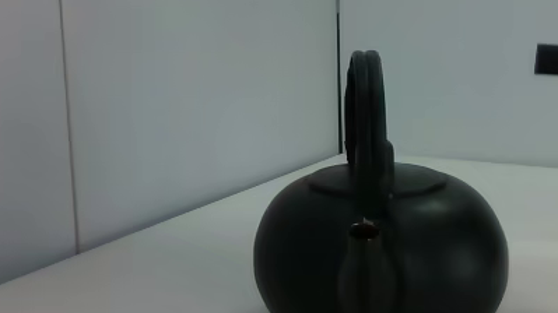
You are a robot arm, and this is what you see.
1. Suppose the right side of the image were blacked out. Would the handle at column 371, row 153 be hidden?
Yes.
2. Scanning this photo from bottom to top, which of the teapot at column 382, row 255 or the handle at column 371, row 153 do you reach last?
The handle.
